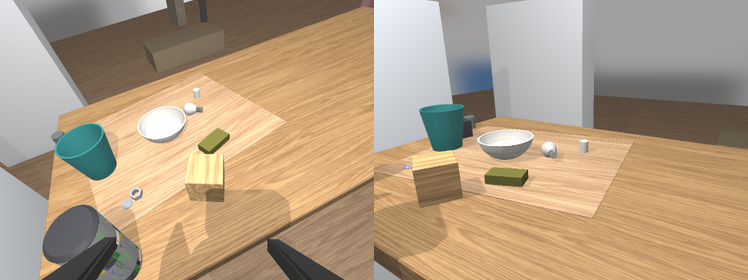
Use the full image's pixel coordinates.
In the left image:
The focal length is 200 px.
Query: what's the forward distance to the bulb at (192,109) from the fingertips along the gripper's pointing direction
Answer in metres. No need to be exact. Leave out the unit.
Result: 0.37
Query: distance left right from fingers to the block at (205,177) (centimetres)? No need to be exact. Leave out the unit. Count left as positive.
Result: -3
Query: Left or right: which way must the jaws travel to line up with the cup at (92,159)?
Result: left
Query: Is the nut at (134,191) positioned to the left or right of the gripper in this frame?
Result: left
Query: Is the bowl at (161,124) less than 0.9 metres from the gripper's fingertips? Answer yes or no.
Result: Yes
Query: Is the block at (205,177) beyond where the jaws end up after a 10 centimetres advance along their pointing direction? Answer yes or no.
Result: Yes
